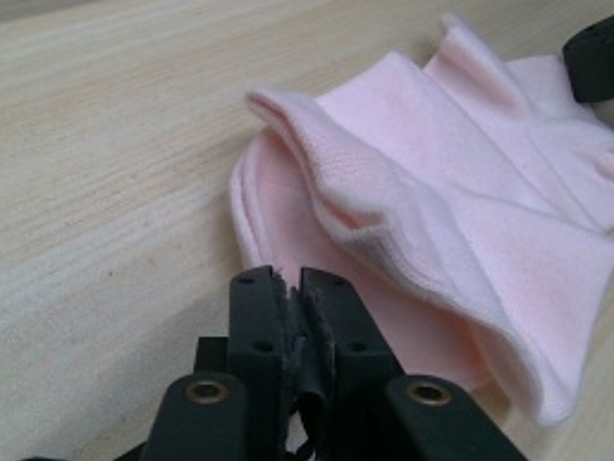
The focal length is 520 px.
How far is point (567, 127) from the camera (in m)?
0.188
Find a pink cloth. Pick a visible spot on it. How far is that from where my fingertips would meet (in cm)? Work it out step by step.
Where the fingertips would meet: pixel (285, 321), depth ≈ 11.4 cm
Pink cloth: pixel (414, 185), depth ≈ 11.6 cm
Ahead = object depth - fingertip depth = 11.6 - 11.4 = 0.2 cm
Right of the fingertips ≈ 2.9 cm
Down from the fingertips ≈ -3.0 cm
Straight-line distance = sqrt(ahead^2 + right^2 + down^2) = sqrt(0.2^2 + 2.9^2 + (-3.0)^2) = 4.2 cm
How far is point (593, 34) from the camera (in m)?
0.192
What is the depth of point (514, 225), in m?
0.131
